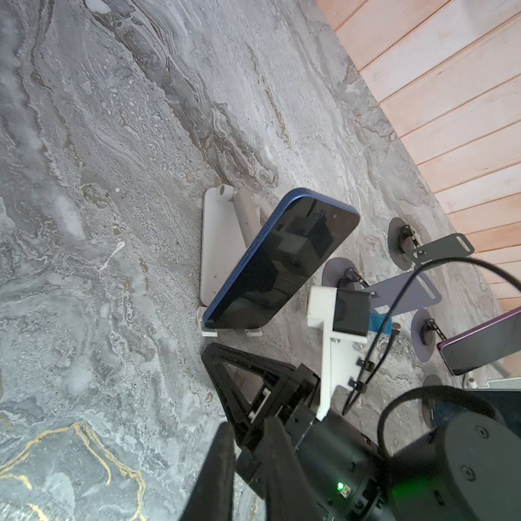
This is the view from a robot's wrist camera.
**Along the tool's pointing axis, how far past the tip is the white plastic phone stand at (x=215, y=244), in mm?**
The white plastic phone stand at (x=215, y=244): 211 mm.

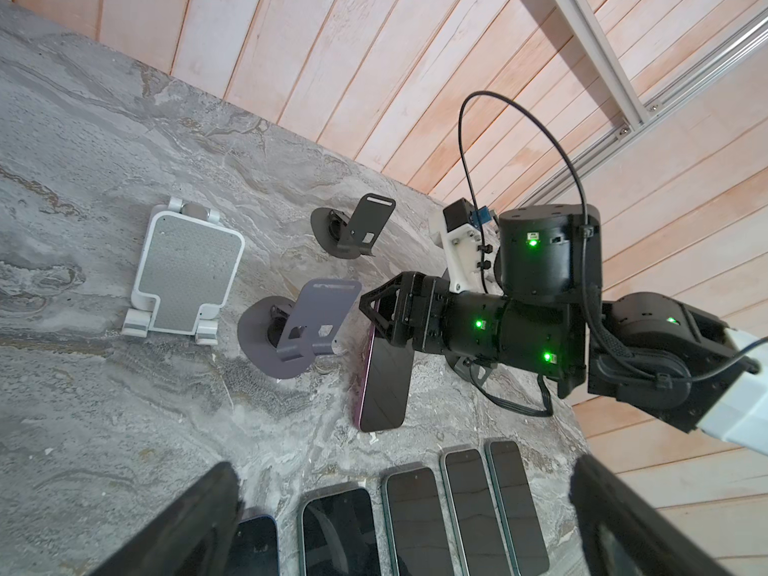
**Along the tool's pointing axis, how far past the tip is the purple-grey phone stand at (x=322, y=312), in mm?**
The purple-grey phone stand at (x=322, y=312): 200 mm.

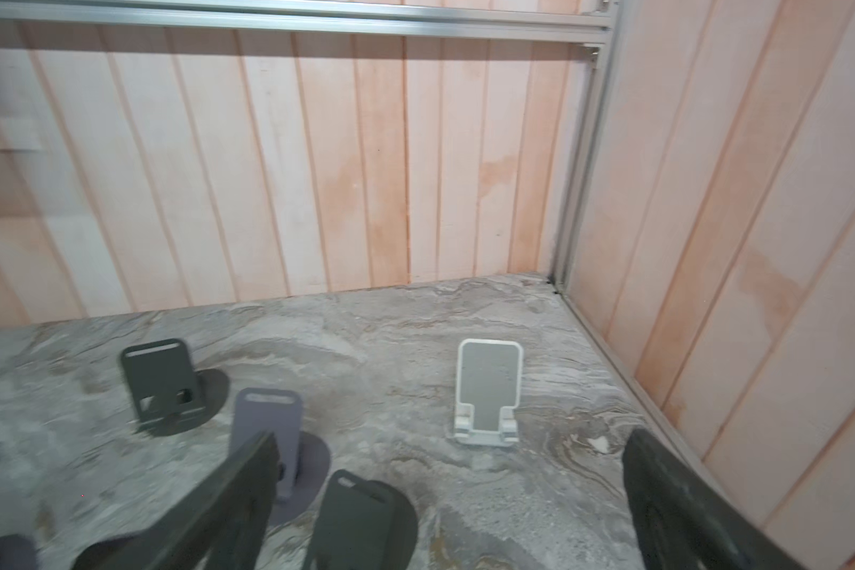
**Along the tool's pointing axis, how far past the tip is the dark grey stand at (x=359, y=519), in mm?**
The dark grey stand at (x=359, y=519): 92 mm.

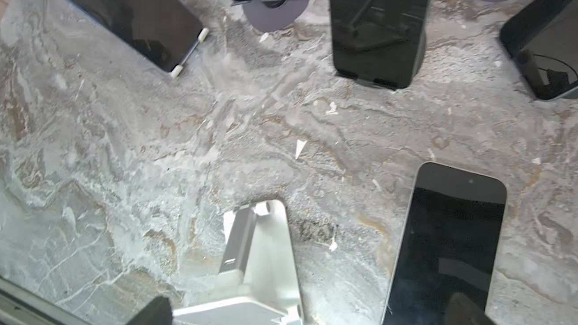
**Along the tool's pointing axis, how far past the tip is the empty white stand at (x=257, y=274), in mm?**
The empty white stand at (x=257, y=274): 134 mm.

